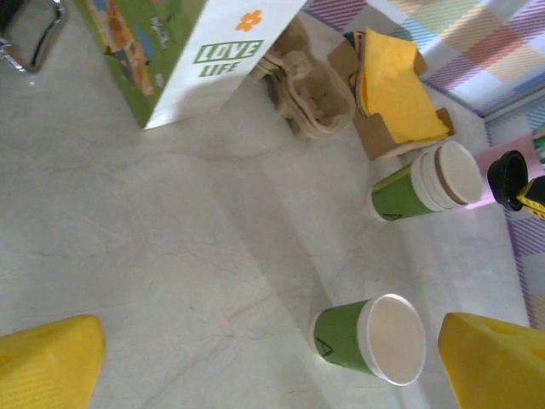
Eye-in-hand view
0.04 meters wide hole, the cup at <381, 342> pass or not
nope
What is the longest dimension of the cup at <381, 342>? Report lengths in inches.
It's 4.6 inches long.
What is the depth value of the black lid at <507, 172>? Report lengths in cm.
That's 50.8 centimeters.
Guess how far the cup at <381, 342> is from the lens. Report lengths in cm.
About 37.5 centimeters.
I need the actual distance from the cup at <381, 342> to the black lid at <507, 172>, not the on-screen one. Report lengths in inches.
It comes to 13.5 inches.
